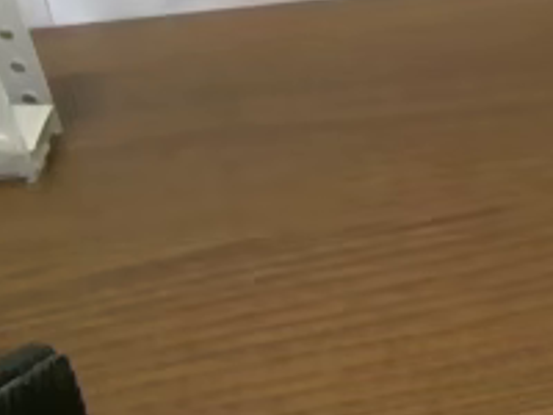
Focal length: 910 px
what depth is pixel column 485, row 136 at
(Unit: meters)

0.455 meters.

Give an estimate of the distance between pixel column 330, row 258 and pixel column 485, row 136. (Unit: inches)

Looks like 4.4 inches.

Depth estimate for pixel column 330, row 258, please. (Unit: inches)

I'd say 15.8 inches.

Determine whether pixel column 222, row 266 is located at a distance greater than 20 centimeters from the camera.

Yep

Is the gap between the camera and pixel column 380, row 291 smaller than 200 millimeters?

Nope

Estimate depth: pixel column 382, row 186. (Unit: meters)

The depth is 0.436 meters.

